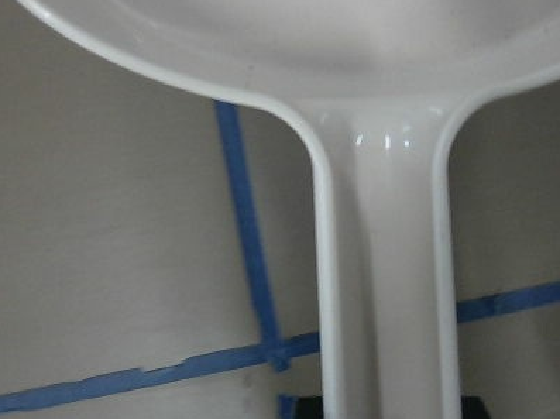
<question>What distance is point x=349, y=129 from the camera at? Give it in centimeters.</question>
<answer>It's about 15.2 cm away.</answer>
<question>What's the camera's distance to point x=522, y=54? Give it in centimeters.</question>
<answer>About 17.4 cm from the camera.</answer>
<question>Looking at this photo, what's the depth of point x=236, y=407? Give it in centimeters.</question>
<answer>Somewhere near 31.9 cm.</answer>
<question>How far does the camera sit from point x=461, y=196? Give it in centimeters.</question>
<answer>Its depth is about 30.1 cm.</answer>
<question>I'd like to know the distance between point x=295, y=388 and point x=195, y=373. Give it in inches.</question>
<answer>My estimate is 1.9 in.</answer>
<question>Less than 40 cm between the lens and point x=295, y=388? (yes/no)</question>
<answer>yes</answer>
